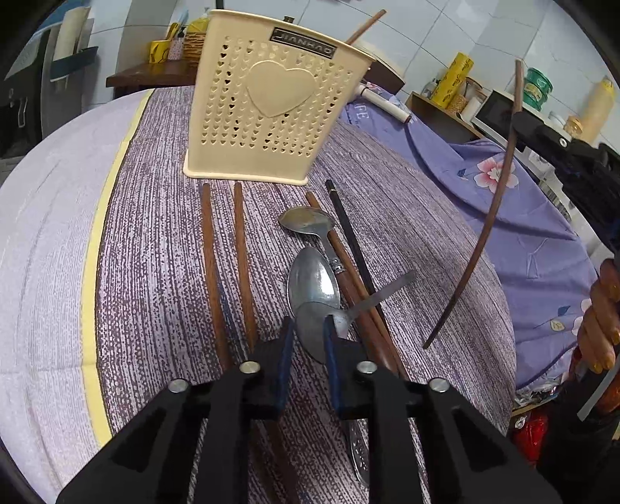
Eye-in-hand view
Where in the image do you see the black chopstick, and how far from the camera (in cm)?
(349, 237), 22 cm

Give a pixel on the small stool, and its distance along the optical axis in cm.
I'd need a view that shows the small stool, and this one doesn't.

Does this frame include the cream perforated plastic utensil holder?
Yes.

